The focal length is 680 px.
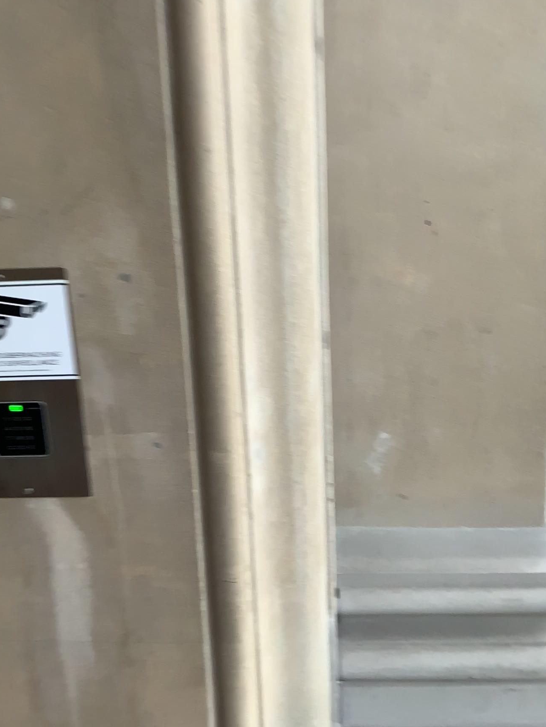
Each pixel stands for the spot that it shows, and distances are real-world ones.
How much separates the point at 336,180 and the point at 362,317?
0.26 m

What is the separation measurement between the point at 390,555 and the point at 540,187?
0.79 meters

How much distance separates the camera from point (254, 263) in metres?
1.07

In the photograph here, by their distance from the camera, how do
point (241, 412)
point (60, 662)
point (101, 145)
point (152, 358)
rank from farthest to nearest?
point (60, 662) → point (241, 412) → point (152, 358) → point (101, 145)

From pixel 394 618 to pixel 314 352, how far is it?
0.64m

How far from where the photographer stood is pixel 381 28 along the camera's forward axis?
3.87ft

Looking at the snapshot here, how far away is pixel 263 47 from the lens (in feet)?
3.31

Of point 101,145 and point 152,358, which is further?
point 152,358

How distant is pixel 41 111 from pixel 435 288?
2.47 feet

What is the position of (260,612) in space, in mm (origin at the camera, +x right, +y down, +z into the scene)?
(-22, 439, 1200)

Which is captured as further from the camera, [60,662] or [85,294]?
[60,662]

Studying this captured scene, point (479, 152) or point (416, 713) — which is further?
point (416, 713)

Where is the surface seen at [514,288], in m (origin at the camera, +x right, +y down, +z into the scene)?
(0.46, -0.14, 1.27)

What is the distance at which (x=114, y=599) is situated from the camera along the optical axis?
3.57 ft

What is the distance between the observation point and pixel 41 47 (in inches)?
35.0

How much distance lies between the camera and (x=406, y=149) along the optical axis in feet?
4.03

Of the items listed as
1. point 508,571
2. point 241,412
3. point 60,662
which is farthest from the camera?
point 508,571

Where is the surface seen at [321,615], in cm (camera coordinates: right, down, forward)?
(9, 48, 129)

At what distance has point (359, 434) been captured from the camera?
1.37 m

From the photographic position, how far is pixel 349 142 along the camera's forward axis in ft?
4.05

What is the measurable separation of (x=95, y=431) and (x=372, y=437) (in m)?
0.59

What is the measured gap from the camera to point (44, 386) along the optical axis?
39.6 inches

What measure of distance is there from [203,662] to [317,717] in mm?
355
